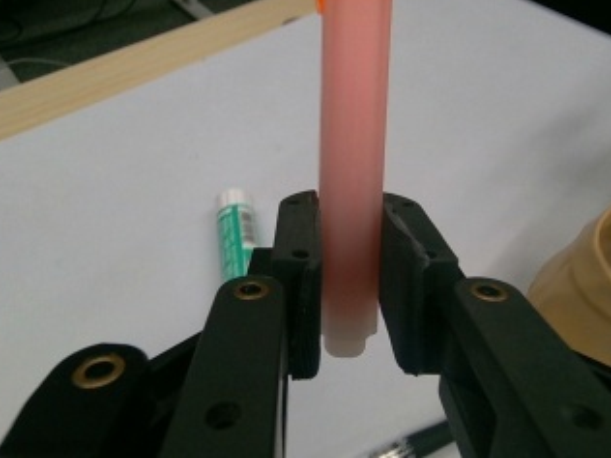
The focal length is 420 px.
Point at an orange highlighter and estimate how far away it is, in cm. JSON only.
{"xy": [350, 190], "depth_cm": 9.1}
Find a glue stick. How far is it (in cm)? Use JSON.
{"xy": [234, 215], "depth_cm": 26.3}
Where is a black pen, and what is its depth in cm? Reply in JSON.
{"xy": [428, 439], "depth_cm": 20.8}
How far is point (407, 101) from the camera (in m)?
0.388
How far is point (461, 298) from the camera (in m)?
0.070
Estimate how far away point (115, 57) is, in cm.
42.8
